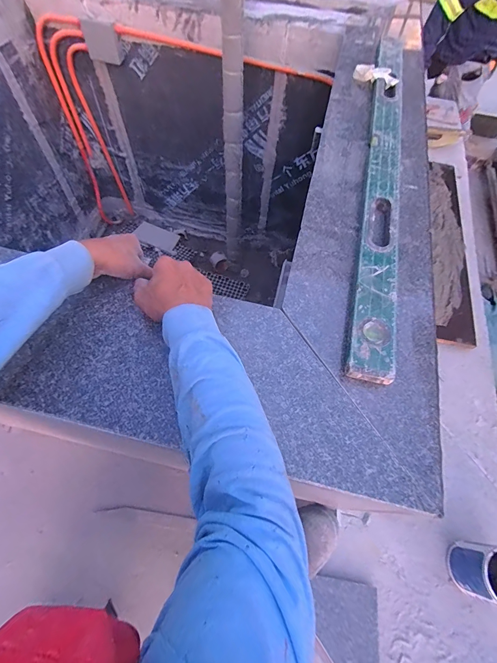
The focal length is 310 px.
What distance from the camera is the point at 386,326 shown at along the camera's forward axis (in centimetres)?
42.7

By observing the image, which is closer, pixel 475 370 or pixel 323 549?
pixel 323 549

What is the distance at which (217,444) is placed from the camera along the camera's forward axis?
0.948ft

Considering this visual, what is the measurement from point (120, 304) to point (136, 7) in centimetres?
130.5

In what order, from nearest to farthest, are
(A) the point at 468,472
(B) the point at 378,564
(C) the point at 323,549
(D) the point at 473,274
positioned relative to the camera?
(C) the point at 323,549, (B) the point at 378,564, (A) the point at 468,472, (D) the point at 473,274

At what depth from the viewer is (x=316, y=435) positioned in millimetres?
377

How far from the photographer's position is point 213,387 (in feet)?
1.047

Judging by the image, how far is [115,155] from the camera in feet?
5.436

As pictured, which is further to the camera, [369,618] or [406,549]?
[406,549]

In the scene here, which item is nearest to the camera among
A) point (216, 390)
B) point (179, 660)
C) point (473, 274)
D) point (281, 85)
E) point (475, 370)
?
point (179, 660)

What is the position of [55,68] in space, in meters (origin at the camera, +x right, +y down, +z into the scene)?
(-0.796, -1.082, 1.295)

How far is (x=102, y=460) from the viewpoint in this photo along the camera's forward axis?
76.2cm

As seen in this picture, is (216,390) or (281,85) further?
(281,85)

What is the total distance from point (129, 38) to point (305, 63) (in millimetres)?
670

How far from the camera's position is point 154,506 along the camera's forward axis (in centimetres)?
70.7

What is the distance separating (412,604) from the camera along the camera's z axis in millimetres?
662

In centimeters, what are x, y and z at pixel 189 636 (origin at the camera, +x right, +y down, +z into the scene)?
(-3.3, 17.2, 17.8)

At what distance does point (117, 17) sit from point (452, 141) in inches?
58.65

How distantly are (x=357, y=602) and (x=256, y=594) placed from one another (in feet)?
2.056

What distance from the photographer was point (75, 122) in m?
1.514

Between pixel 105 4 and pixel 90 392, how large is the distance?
1.515 m

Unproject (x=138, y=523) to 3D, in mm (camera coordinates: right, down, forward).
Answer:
(-242, 423, 693)

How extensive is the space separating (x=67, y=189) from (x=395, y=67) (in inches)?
59.24
